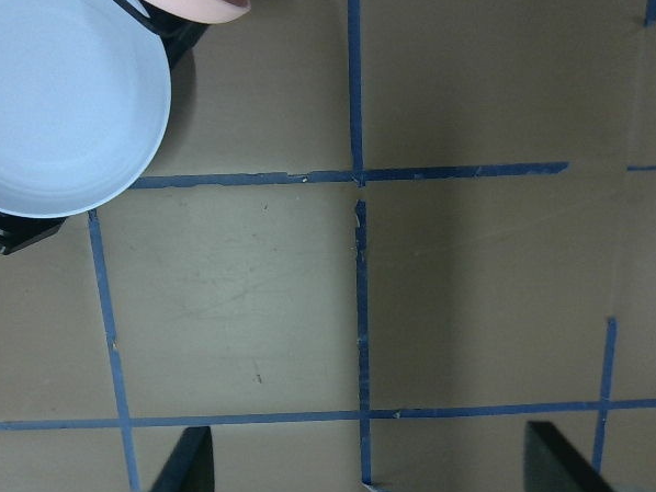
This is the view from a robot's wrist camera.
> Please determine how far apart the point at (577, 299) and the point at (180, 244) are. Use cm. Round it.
The distance is about 37 cm.
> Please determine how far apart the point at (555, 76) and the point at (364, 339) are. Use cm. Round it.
The distance is about 29 cm.
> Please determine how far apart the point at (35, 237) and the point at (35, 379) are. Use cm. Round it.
The distance is about 16 cm.
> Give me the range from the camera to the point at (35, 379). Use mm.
Close to 495 mm.
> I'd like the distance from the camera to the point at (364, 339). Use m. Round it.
0.49 m.
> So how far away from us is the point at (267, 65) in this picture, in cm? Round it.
That's 43 cm.
